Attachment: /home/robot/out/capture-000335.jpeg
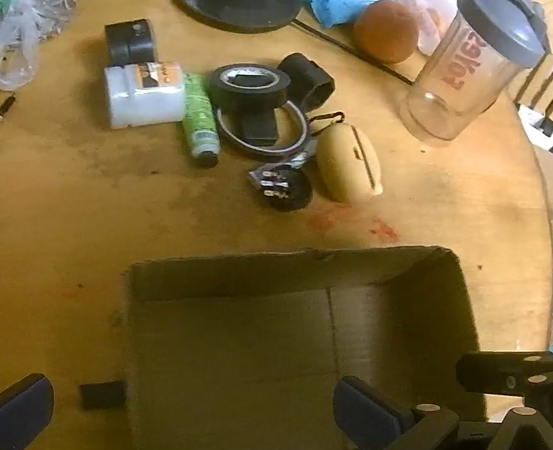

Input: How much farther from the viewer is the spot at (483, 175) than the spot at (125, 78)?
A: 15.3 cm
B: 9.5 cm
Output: A
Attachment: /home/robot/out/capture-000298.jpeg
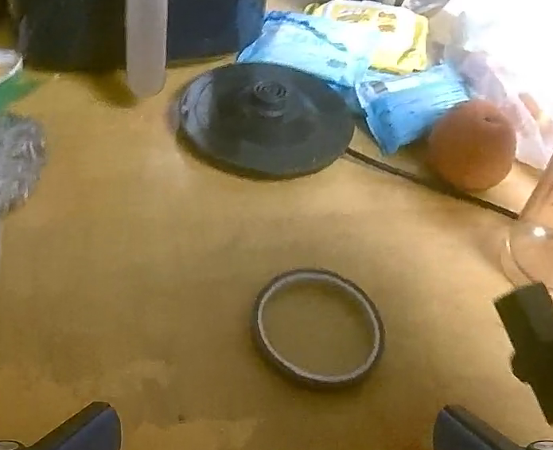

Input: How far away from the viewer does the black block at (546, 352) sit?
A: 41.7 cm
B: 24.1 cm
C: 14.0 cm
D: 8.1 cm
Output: B
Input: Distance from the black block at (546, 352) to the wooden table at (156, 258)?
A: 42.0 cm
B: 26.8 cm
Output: B
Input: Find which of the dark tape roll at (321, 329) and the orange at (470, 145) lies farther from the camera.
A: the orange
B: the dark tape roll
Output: A
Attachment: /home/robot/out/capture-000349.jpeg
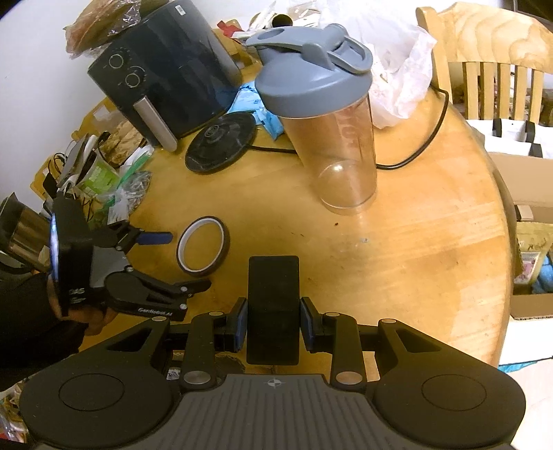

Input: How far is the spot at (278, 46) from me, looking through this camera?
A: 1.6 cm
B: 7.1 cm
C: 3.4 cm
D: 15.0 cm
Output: D
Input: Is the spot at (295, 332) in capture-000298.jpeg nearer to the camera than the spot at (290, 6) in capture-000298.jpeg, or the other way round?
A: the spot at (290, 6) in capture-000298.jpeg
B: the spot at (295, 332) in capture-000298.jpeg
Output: B
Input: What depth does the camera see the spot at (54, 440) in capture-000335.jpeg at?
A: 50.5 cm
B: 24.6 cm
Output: B
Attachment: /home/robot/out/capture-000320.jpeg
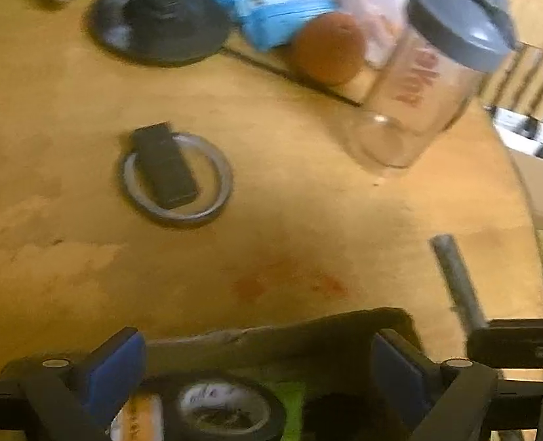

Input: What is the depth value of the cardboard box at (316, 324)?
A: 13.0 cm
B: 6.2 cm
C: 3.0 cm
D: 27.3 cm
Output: D
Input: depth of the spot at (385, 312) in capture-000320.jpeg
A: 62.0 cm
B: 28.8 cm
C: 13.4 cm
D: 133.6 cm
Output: B
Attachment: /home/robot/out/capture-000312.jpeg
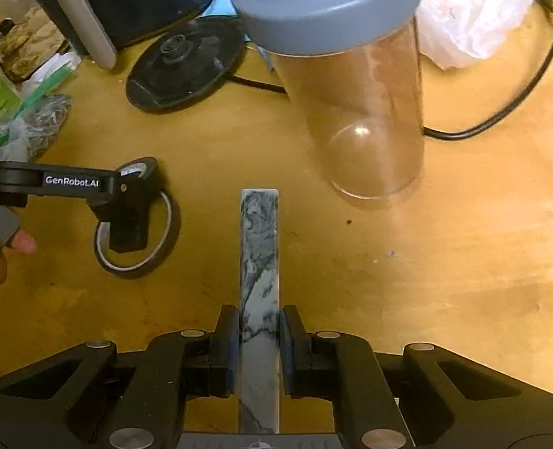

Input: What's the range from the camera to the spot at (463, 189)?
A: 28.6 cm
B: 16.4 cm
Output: A
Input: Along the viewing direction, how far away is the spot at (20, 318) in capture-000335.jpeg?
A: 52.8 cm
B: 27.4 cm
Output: B
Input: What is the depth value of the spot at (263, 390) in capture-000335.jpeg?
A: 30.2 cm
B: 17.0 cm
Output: A
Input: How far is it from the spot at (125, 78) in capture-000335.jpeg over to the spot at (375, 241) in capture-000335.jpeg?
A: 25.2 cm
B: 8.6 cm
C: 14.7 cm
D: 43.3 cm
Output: A
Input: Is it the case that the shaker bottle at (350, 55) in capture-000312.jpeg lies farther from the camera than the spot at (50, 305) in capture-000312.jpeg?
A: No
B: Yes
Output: A
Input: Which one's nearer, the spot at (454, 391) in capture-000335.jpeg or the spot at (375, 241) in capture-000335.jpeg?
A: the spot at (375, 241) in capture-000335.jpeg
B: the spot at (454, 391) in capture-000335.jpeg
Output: B
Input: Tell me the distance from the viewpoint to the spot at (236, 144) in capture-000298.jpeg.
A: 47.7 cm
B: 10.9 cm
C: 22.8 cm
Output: A
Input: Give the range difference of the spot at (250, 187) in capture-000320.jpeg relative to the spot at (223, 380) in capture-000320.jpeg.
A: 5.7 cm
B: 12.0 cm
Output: B
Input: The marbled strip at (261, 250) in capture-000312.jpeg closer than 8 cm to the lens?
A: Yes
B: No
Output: B
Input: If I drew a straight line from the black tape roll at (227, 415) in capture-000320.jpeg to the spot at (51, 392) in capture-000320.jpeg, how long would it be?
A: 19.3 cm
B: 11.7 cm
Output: A
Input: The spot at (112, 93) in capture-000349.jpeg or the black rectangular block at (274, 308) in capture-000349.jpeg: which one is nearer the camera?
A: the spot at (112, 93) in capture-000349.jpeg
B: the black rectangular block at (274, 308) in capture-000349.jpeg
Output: B
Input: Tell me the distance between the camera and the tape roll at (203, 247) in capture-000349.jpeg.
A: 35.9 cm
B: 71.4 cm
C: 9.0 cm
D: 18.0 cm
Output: A
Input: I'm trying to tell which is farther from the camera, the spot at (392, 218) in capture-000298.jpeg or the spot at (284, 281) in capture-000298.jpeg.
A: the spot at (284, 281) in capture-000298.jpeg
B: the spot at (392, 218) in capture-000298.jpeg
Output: B
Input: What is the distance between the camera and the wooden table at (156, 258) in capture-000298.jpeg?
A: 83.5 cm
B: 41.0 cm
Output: B
